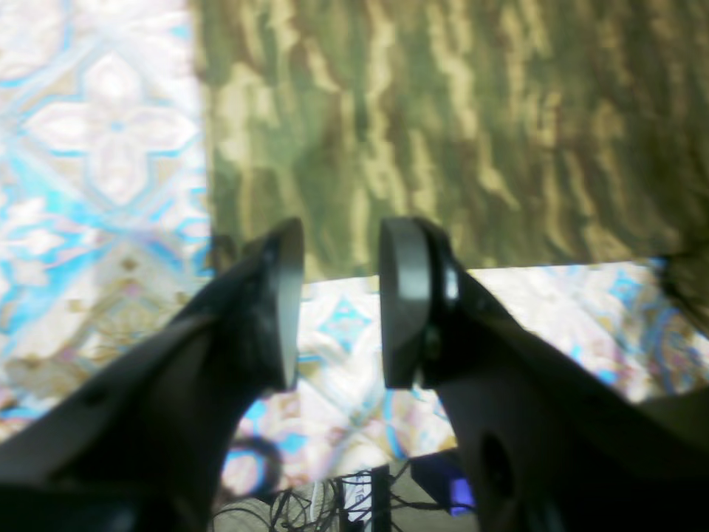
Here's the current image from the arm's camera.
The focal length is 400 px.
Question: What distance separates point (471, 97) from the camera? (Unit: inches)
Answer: 12.3 in or so.

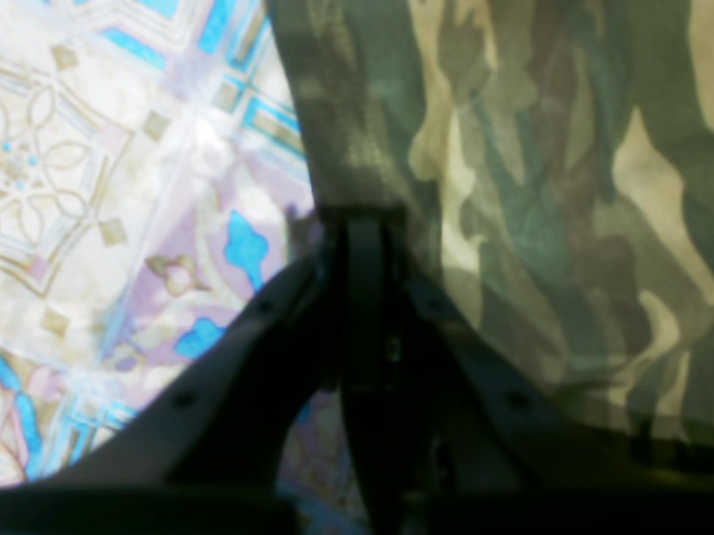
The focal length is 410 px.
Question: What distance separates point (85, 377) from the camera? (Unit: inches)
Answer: 5.0 in or so.

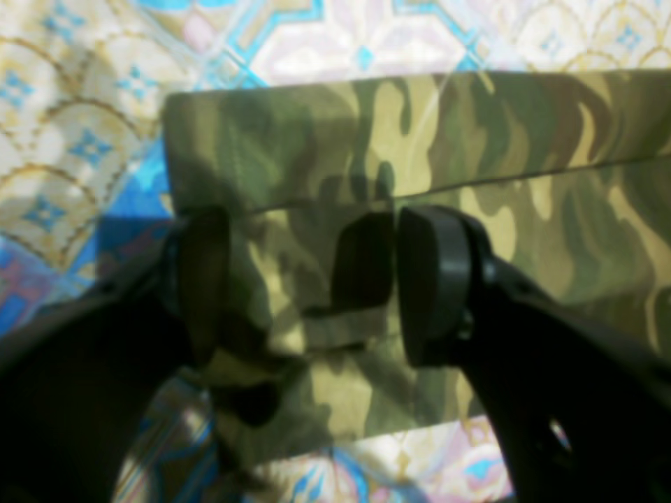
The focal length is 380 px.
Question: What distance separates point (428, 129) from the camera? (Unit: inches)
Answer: 5.8 in or so.

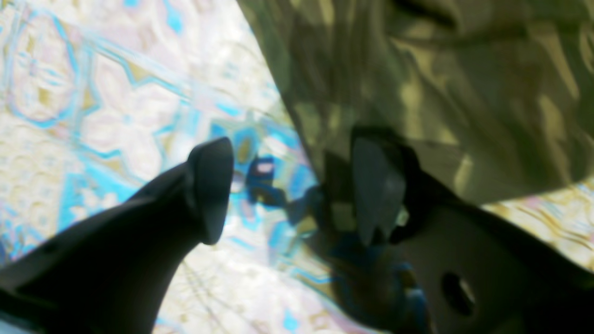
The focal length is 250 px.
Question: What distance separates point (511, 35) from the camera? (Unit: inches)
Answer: 4.3 in or so.

